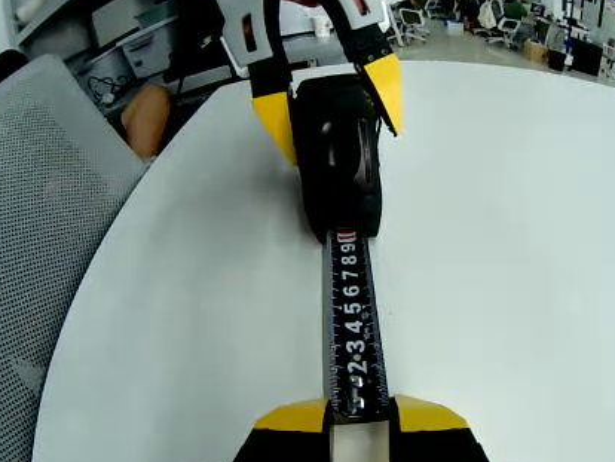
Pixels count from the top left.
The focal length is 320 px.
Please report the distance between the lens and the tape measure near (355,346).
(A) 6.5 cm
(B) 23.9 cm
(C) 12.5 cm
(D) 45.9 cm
C
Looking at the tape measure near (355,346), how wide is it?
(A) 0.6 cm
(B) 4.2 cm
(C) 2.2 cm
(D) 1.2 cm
C
